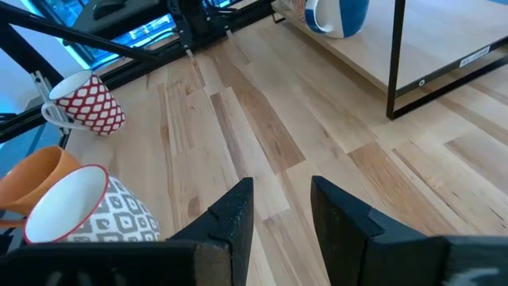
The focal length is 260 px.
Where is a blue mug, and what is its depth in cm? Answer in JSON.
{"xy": [334, 16], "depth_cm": 36.1}
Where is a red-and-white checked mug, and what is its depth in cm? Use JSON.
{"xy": [80, 95], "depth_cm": 42.9}
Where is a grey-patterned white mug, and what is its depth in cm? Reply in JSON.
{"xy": [90, 222], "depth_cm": 22.4}
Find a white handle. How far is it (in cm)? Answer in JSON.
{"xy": [48, 104], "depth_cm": 43.3}
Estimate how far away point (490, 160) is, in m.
0.252
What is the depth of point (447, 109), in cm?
30.4
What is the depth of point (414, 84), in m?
0.290
